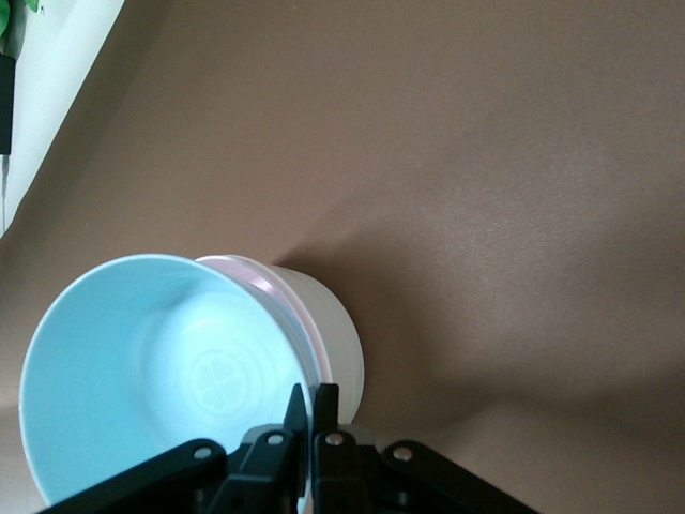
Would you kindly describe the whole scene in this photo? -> A nested stack of light blue, pink and white round containers lies on a plain brown surface, with black gripper fingers at the bottom edge of the view. In the top left corner there is a white area with a dark object and a bit of green. Soft shadows fall across the brown surface to the right of the stack.
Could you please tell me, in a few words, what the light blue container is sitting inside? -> Pink and white containers
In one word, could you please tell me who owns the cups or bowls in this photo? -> Unknown
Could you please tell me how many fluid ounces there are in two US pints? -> There are 32 US fluid ounces in two US pints.
From where this photo was taken, how far away is the white bowl at column 334, row 335, in metres? -> 0.19 metres
